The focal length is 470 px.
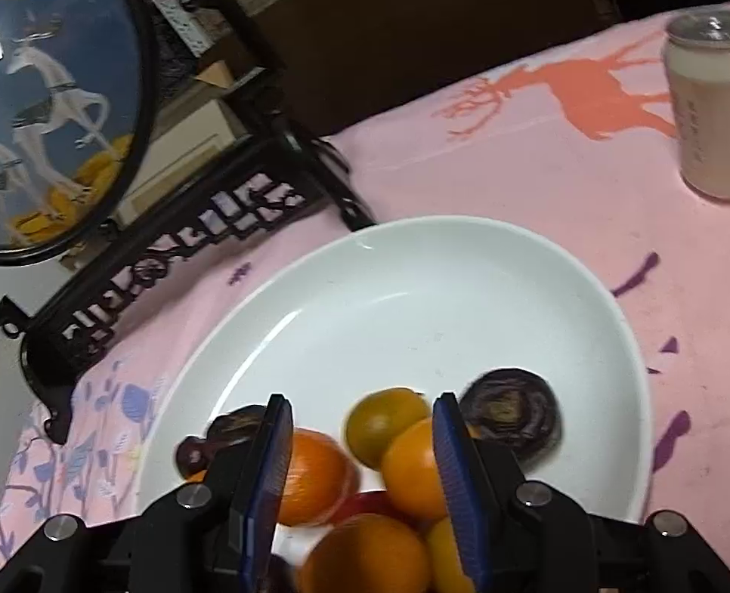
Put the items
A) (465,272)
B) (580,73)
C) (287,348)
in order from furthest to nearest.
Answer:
(580,73), (287,348), (465,272)

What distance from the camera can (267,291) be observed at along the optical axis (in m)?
0.288

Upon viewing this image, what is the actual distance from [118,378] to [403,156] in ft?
1.061

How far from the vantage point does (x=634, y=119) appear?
0.265 metres

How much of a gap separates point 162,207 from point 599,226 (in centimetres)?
32.8

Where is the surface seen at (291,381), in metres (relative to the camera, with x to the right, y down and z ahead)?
(-0.043, 0.049, 0.264)

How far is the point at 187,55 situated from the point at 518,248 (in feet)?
3.607

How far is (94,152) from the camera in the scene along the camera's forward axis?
1.048ft

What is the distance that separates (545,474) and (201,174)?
32.8 centimetres

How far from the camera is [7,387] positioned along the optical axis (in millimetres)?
997

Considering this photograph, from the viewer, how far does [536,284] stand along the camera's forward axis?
200 millimetres

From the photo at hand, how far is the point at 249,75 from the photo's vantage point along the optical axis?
0.317 m

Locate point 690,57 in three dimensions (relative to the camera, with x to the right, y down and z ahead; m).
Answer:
(0.149, -0.109, 0.153)

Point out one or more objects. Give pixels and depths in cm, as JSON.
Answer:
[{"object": "can", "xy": [722, 107], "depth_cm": 15.2}]

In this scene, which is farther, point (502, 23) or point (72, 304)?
point (502, 23)

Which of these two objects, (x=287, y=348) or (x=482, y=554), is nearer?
(x=482, y=554)

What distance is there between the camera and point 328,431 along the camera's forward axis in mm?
230

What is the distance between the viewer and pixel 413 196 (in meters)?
0.336
